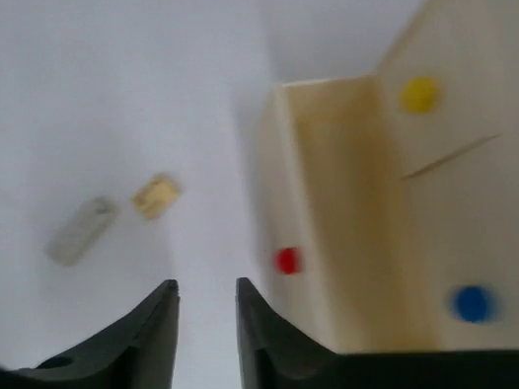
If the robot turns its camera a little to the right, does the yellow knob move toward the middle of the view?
Yes
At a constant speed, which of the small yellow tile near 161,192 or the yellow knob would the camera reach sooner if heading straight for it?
The yellow knob
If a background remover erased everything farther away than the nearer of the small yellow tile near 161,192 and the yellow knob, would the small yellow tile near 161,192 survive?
No
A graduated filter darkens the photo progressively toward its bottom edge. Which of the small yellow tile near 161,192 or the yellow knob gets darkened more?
The small yellow tile
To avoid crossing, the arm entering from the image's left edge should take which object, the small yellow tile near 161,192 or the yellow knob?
The small yellow tile
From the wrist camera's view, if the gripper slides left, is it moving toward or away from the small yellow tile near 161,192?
Toward
